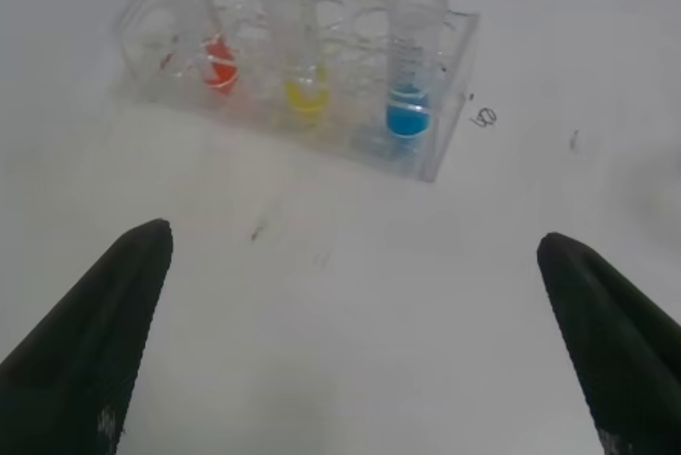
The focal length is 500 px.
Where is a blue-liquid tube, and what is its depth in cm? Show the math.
Location: (413, 49)
Opposite edges: (388, 60), (439, 60)
Size in the image = 439 - 388 = 51 px
True size ≈ 2.9 cm
Distance from the camera = focal length · true size / size in the image = 500 · 2.9 / 51 = 28.4 cm
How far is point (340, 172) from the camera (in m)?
0.36
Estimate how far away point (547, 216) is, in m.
0.33
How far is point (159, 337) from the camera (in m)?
0.32
